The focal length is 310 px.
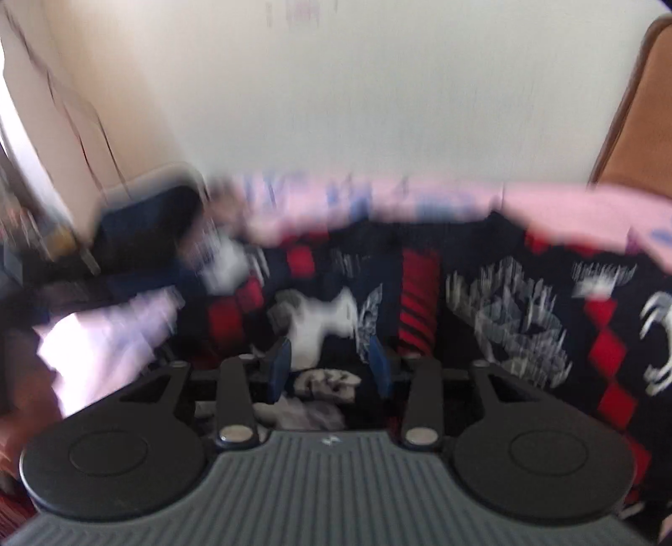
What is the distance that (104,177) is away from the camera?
1.867ft

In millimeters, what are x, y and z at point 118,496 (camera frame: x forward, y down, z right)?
(34, 39, -37)

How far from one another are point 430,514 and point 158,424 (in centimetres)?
5.5

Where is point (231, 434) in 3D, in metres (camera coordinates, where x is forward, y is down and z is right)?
(0.057, 0.033, -0.020)

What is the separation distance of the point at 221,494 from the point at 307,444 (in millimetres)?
21

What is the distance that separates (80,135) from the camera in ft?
1.66

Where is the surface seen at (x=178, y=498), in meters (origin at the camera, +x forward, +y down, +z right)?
(0.038, 0.038, -0.026)

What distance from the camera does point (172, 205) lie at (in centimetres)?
37.1

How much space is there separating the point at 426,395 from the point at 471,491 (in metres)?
0.03

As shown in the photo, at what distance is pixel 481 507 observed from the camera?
37 mm

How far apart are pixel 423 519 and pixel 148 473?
0.159 ft

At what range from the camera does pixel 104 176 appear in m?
0.57

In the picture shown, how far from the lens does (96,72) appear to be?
385mm

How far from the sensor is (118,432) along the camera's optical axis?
0.154 feet

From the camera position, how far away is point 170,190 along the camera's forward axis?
0.38 meters

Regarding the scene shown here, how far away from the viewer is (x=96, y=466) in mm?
39
